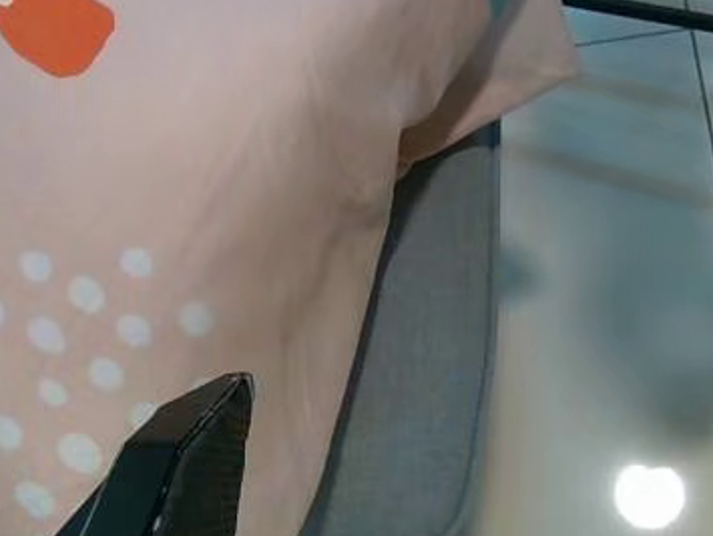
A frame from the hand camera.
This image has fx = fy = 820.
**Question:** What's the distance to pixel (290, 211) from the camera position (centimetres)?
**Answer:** 36.1 cm

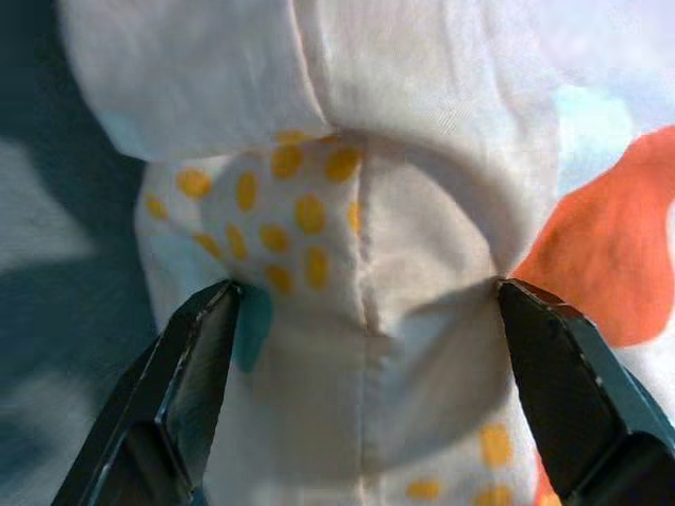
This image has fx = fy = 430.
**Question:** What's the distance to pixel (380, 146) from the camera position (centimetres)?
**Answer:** 8.0 cm

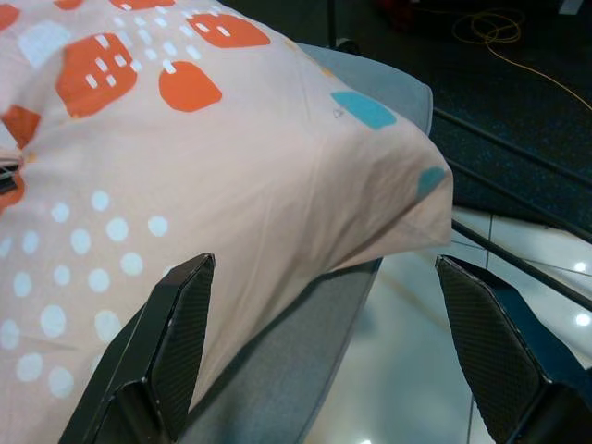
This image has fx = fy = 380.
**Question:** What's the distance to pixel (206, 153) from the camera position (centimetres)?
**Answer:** 23.4 cm

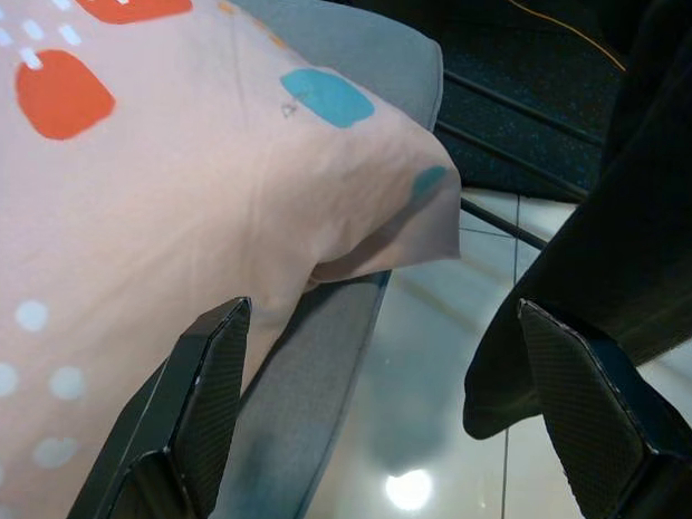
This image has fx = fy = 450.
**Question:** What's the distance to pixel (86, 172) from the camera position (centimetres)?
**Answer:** 21.2 cm

